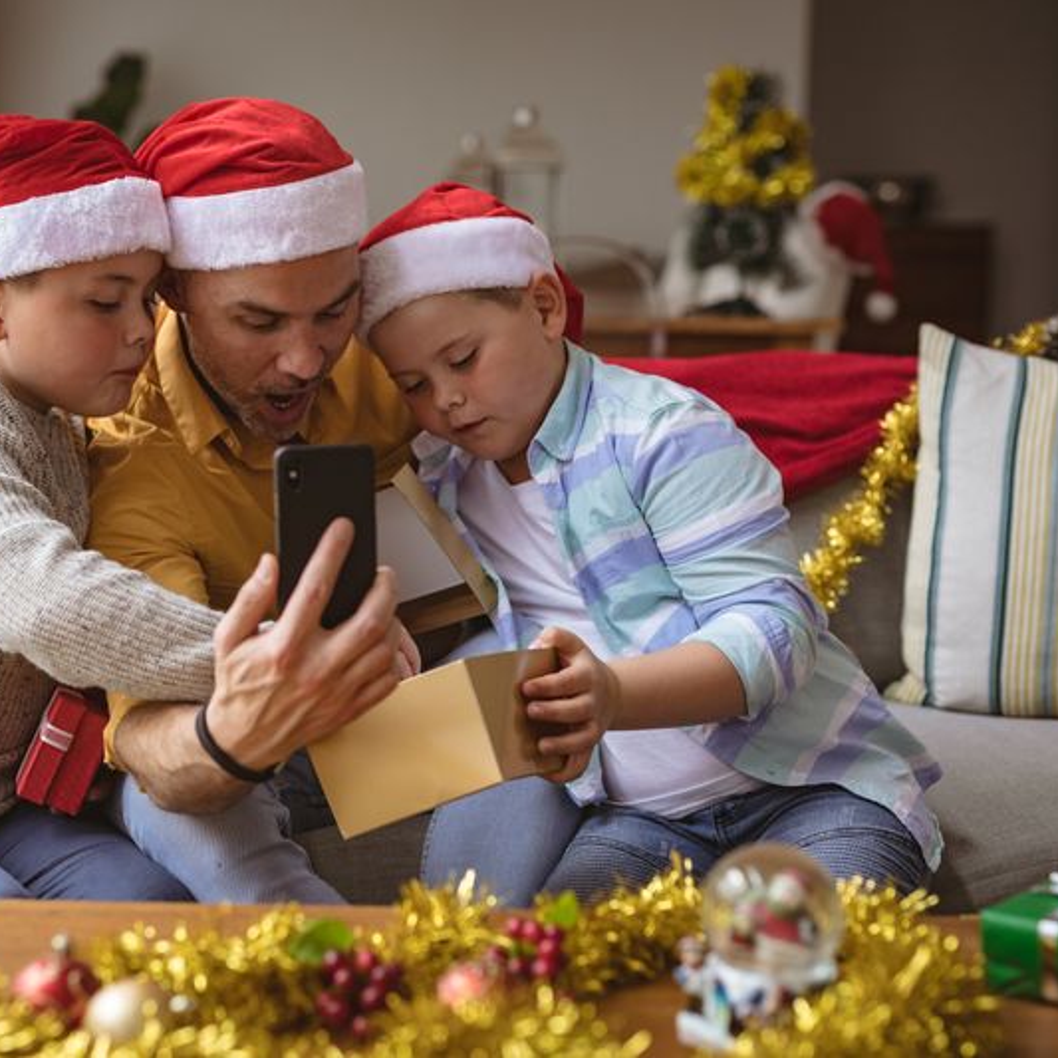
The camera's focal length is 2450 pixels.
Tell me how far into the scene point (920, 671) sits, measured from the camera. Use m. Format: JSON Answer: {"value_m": 2.839}
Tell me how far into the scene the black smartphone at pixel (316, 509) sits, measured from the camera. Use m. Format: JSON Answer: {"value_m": 1.858}
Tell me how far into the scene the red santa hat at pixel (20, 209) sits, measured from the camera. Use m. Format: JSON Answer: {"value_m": 2.131}
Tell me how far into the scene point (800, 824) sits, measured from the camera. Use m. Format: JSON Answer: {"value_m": 2.187}
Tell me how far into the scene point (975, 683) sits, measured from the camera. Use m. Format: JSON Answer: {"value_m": 2.784}
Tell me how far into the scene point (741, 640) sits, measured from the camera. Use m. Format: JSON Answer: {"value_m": 2.086}
